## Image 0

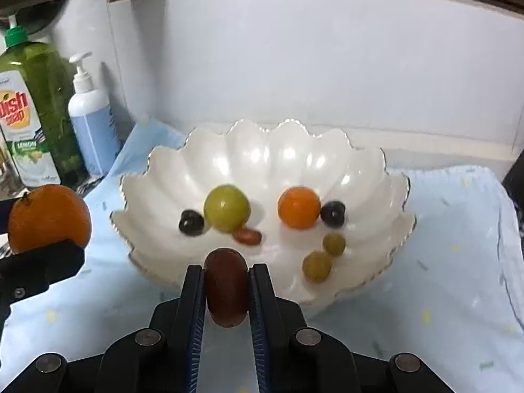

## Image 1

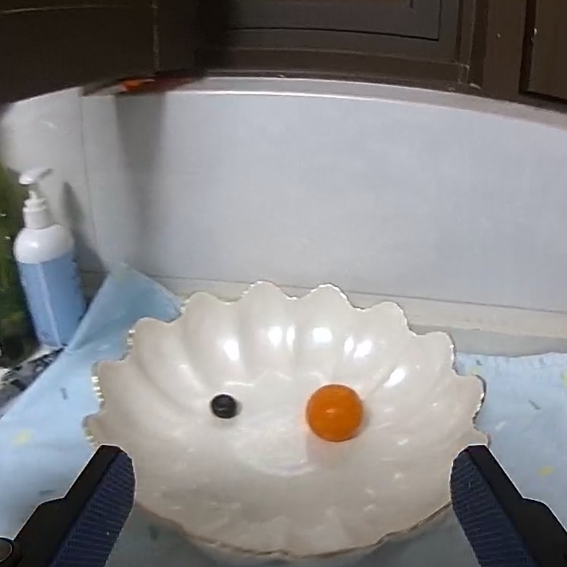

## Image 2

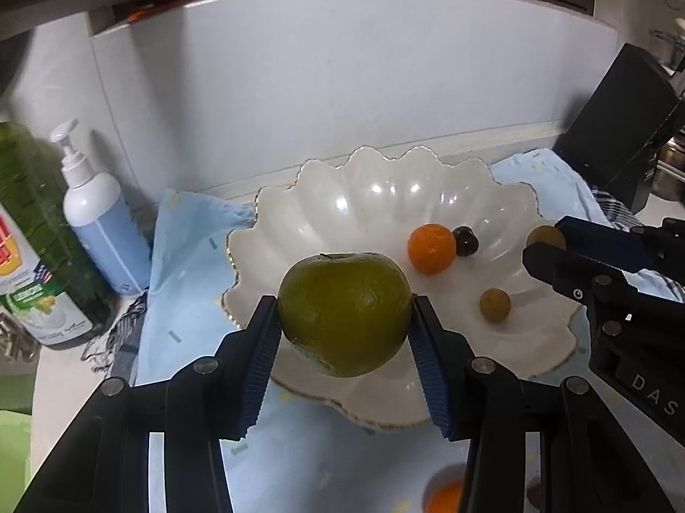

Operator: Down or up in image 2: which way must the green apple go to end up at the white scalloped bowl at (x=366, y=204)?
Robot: up
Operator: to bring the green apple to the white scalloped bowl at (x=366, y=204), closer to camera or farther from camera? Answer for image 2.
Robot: farther
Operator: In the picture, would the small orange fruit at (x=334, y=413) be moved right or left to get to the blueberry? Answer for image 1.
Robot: left
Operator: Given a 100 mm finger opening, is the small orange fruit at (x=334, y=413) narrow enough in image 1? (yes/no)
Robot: Yes.
